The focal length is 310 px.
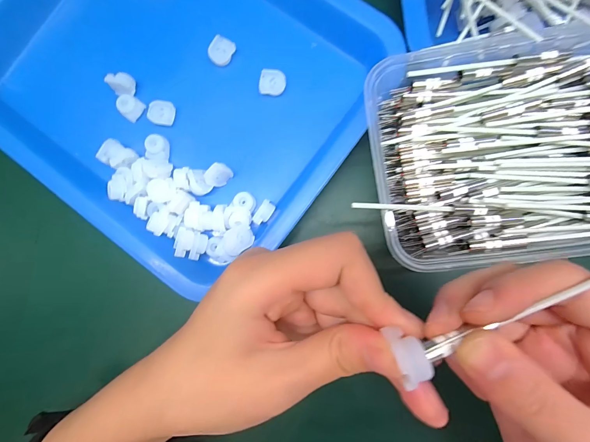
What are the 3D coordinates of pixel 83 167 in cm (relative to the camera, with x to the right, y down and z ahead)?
(-16.2, -4.1, 23.5)

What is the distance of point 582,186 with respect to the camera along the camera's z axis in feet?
0.536

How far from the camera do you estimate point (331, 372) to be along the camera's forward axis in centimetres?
11.4

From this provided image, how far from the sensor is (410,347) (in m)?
0.098

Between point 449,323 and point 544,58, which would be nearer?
point 449,323

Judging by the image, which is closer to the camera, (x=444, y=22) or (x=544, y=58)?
(x=544, y=58)

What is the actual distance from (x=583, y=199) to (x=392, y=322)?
0.460 feet

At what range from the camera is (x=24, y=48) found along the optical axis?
24.9cm

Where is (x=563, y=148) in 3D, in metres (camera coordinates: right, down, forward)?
(0.150, -0.040, 0.172)

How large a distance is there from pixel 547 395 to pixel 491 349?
0.020 metres

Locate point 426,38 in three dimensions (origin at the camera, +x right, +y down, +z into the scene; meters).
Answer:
(0.084, -0.116, 0.195)

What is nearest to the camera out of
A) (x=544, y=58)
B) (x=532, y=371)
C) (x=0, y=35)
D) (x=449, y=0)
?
(x=532, y=371)

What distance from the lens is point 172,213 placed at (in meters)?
0.211

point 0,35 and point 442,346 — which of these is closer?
point 442,346

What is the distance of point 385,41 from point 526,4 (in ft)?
0.292

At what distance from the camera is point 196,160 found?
231mm

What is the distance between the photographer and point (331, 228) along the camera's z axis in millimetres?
224

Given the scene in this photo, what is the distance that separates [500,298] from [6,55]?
1.175 feet

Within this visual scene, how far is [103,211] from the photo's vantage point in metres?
0.211

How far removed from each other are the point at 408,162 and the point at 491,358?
11.7 centimetres

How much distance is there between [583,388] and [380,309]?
0.088 m

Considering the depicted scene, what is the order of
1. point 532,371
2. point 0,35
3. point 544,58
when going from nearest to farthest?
point 532,371
point 544,58
point 0,35

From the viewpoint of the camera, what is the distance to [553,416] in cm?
9.1
